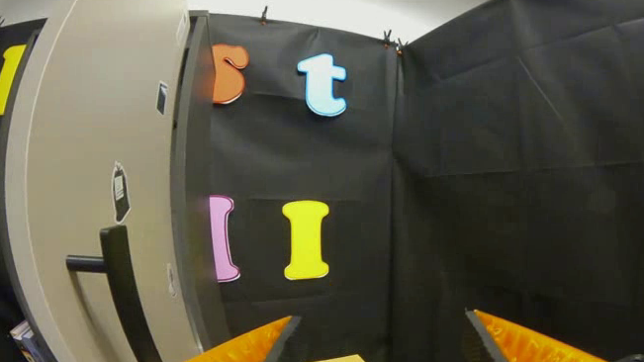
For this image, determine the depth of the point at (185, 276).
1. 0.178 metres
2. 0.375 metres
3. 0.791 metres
2. 0.375 metres
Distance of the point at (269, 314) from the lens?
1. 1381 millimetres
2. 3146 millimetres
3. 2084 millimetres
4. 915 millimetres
4. 915 millimetres
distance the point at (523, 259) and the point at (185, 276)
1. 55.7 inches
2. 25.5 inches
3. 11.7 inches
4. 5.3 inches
2. 25.5 inches
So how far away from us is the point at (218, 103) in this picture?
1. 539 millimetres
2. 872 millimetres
2. 872 millimetres
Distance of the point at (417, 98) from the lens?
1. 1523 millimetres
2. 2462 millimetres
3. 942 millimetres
3. 942 millimetres
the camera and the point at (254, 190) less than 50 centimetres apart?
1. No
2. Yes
1. No
